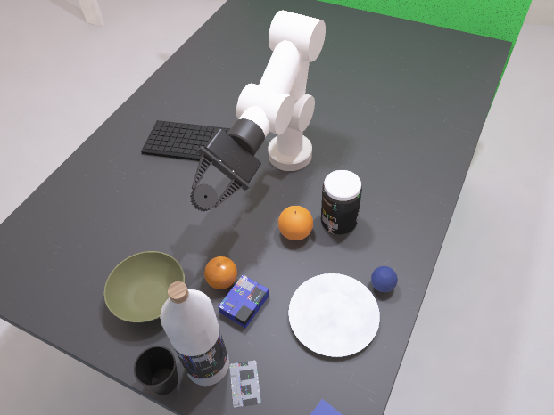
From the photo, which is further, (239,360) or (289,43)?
(289,43)

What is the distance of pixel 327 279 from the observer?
43.20 inches

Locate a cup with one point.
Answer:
[156,370]

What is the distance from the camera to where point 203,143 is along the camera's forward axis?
1.37 metres

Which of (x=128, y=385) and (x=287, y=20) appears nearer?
(x=128, y=385)

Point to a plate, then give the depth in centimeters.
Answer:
[334,314], 105.3 centimeters

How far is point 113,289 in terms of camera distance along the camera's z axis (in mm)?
1078

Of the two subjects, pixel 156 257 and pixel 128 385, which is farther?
pixel 156 257

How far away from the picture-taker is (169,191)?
4.238 ft

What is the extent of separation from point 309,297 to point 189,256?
30.1 cm

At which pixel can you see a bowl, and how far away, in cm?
(141,286), 111.4 cm

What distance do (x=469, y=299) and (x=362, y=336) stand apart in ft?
3.21

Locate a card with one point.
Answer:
[244,384]

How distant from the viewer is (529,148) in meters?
2.29

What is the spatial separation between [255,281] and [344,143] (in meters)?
0.51

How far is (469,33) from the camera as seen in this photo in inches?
65.88

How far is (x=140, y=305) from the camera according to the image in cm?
108.5

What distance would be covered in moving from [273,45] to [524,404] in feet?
4.50

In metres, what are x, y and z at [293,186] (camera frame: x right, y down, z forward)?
(0.044, -0.055, 1.284)

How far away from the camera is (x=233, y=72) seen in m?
1.59

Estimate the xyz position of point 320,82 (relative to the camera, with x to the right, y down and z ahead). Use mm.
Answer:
(137, -393, 1544)
